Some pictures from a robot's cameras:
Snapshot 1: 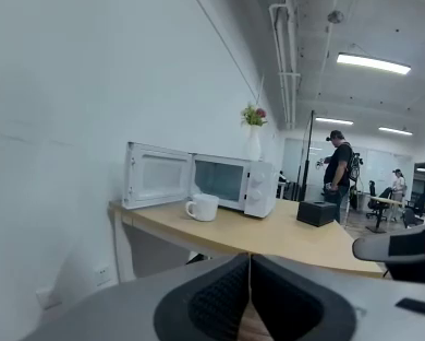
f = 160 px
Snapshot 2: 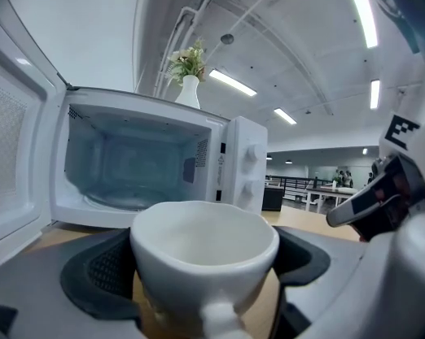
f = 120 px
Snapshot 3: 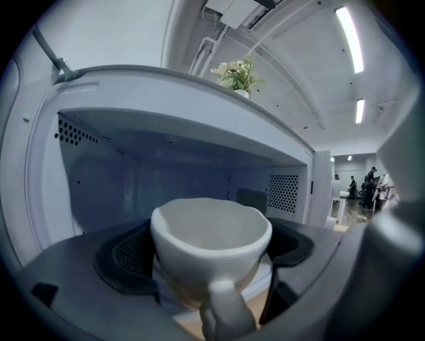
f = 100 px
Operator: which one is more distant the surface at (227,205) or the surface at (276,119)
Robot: the surface at (227,205)
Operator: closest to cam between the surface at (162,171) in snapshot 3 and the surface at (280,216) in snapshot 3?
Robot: the surface at (280,216) in snapshot 3
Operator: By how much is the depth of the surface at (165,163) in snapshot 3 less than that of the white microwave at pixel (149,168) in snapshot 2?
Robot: 5.7 in
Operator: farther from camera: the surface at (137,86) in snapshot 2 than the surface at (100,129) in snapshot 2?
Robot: yes
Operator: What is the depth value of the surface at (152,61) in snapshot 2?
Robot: about 80.7 in
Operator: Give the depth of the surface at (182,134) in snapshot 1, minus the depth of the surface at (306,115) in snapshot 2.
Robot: -112.0 in
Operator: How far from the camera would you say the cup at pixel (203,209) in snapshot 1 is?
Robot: about 23.8 in
